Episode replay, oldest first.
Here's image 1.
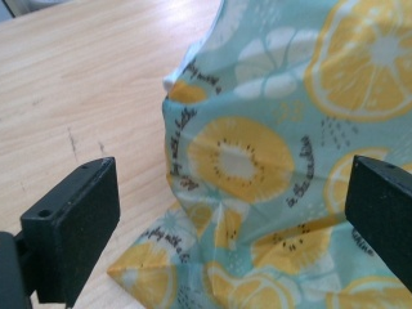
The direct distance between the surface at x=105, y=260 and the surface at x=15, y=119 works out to 172mm.
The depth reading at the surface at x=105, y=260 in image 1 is 167mm.
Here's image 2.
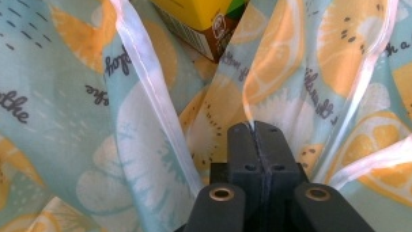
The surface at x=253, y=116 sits 120mm from the camera.
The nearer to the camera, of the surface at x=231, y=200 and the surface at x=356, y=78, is the surface at x=231, y=200.
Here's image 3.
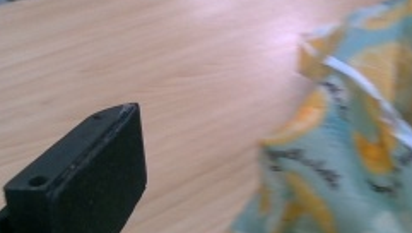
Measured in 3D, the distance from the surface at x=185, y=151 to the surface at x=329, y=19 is 208mm.
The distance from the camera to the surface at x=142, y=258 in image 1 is 155mm.
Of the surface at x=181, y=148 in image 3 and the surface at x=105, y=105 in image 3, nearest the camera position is the surface at x=181, y=148 in image 3.
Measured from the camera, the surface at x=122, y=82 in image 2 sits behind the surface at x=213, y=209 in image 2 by 30mm.
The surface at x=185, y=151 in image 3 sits 262mm from the camera.
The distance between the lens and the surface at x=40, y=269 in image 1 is 66mm.
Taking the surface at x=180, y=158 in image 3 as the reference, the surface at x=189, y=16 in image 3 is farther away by 135mm.
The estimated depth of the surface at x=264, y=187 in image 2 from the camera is 81mm.
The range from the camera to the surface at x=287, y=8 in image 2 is 122mm.
